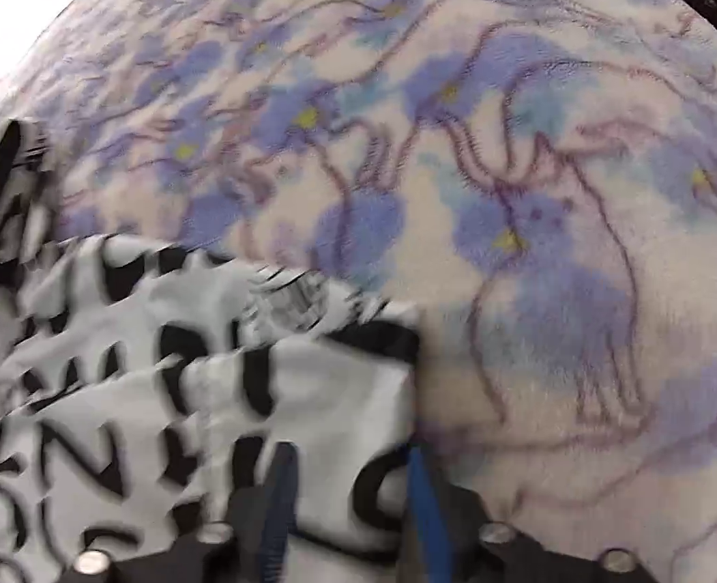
Find the real distance, not the image one, between the spot at pixel [141, 268] and the spot at pixel [657, 211]. In cm, please. Digits only.
Answer:
21.9
Find the real distance, not the image one, between the spot at pixel [108, 292] and the spot at pixel [103, 295]. In cm, please. Digits only.
Answer:
0.5
Find the real distance, not the image one, between the spot at pixel [581, 249] and the spot at pixel [191, 388]. In cm, please. Digits only.
Answer:
15.2
Depth estimate for the spot at pixel [657, 211], please. In cm, please. Digits only.
Answer:
12.0
